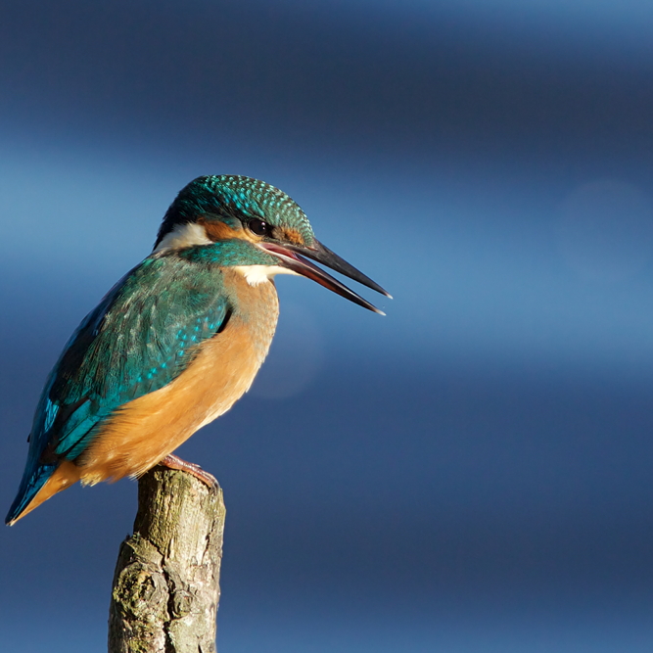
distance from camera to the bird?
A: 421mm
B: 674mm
A
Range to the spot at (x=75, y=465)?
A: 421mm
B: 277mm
A
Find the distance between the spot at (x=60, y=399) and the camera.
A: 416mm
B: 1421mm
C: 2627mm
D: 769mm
A
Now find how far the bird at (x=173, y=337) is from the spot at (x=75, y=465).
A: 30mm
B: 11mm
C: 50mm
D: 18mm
C
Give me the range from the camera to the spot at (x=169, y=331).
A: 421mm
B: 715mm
A
